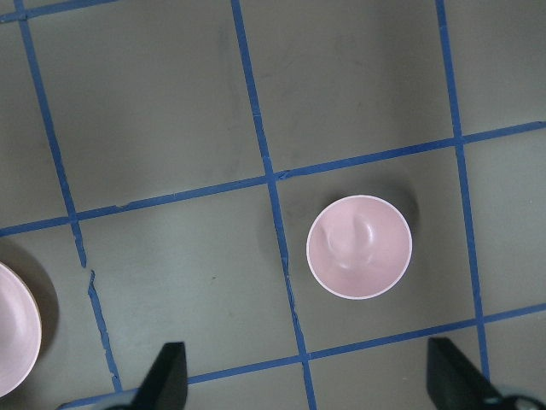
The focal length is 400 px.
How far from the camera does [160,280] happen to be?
491mm

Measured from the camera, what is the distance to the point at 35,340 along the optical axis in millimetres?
475

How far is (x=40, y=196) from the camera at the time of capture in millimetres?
470

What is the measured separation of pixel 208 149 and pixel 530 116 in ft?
1.288

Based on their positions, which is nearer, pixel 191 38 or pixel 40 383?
pixel 191 38

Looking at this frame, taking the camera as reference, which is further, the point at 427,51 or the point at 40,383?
the point at 40,383

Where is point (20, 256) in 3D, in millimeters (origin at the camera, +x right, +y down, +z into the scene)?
(-307, 61, 479)

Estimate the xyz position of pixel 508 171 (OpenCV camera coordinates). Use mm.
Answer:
(291, -44, 491)

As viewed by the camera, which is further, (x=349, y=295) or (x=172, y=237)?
(x=172, y=237)

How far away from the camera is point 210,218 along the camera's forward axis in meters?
0.482

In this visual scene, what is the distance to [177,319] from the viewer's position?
0.499 metres

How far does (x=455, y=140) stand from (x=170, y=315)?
0.413 meters

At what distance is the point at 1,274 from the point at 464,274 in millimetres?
572

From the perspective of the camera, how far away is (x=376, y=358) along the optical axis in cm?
52.1

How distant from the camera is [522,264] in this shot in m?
0.510

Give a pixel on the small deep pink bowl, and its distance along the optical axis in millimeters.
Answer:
(358, 246), 492 millimeters

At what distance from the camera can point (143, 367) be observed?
507 millimetres

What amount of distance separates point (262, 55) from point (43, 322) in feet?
1.379
